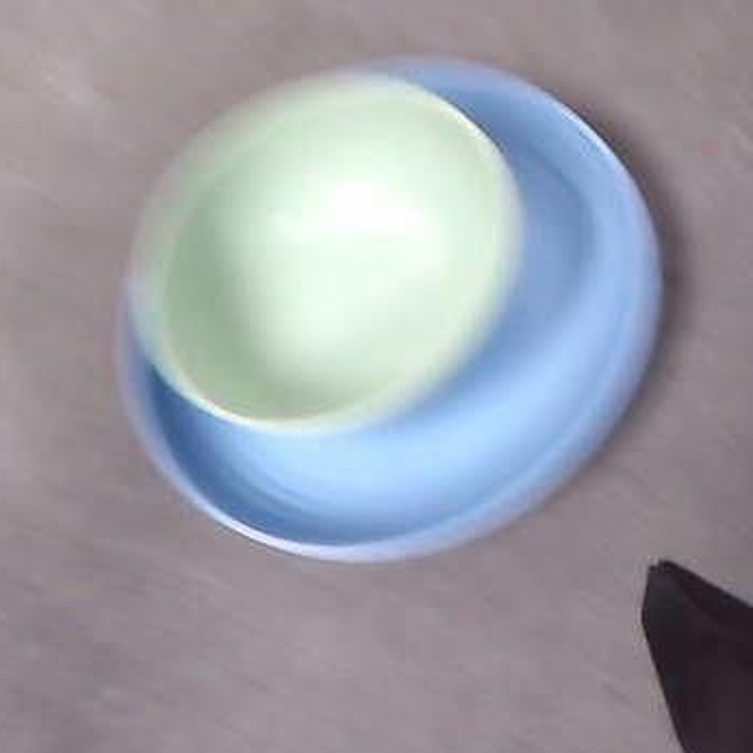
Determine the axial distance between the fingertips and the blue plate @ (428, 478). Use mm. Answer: 210 mm.
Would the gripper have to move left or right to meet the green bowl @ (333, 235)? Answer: Right.
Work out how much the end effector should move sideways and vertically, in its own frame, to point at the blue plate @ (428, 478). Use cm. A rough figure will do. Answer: 5 cm right, 10 cm down.
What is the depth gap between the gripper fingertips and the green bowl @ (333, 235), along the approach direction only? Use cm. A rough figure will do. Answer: 29 cm.
